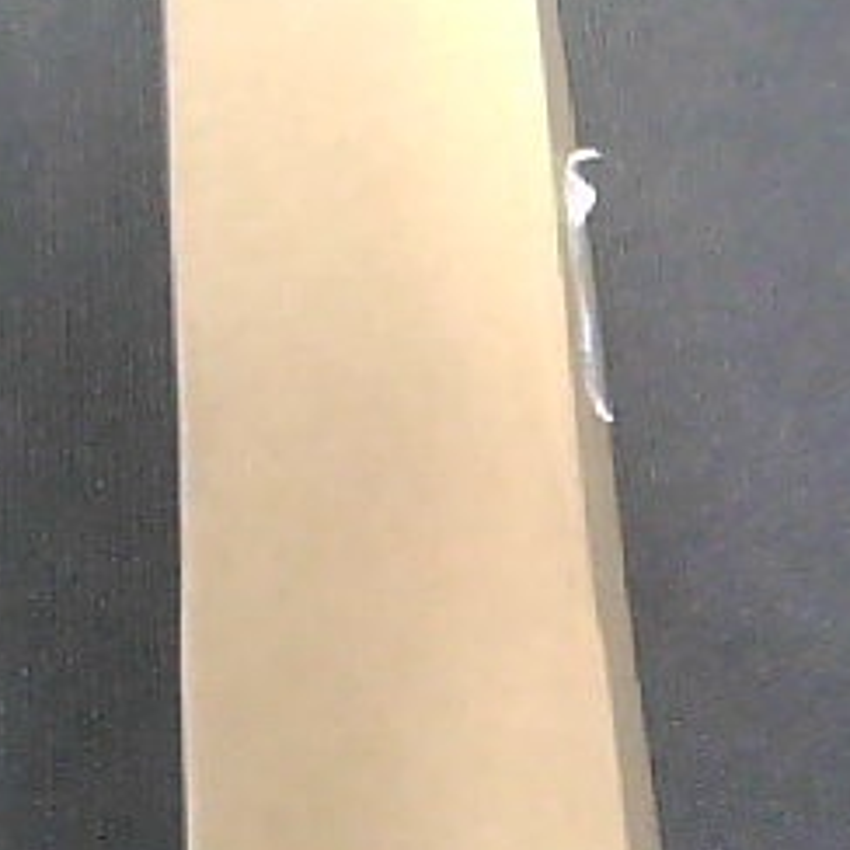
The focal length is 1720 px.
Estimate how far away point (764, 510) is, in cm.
37.1
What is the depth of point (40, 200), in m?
0.400
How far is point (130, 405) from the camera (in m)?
0.383
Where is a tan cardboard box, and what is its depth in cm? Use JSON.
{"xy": [419, 820], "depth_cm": 21.4}
